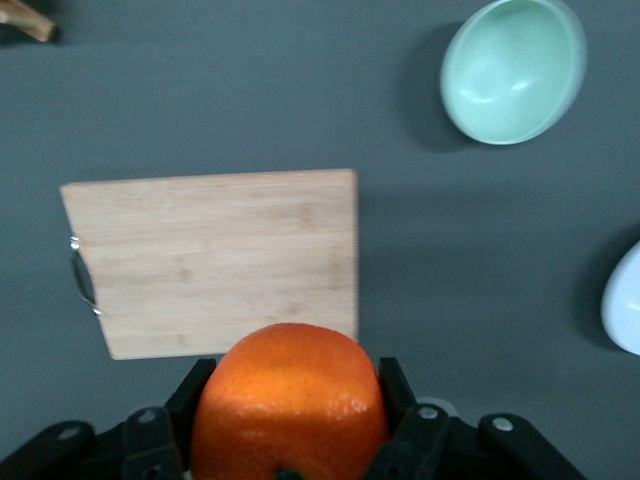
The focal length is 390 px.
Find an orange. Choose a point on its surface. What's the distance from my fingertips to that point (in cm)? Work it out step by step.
Where the fingertips would meet: pixel (298, 390), depth ≈ 16.4 cm
Orange: pixel (292, 402), depth ≈ 11.8 cm
Ahead = object depth - fingertip depth = 11.8 - 16.4 = -4.6 cm
Right of the fingertips ≈ 0.1 cm
Down from the fingertips ≈ -1.4 cm
Straight-line distance = √(ahead² + right² + down²) = √((-4.6)² + 0.1² + (-1.4)²) = 4.8 cm
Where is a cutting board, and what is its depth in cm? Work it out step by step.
Position in the image: (198, 262)
Edge pixels: (88, 271), (356, 256)
Apparent span = √((356 - 88)² + (271 - 256)²) = 268 px
Physical span ≈ 32.8 cm
Depth = focal length × physical span / apparent span = 390 × 32.8 / 268 = 47.7 cm
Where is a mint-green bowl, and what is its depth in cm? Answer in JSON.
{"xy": [514, 65], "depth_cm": 41.2}
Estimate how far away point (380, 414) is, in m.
0.126
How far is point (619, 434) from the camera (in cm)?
65.1
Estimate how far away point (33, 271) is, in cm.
47.6
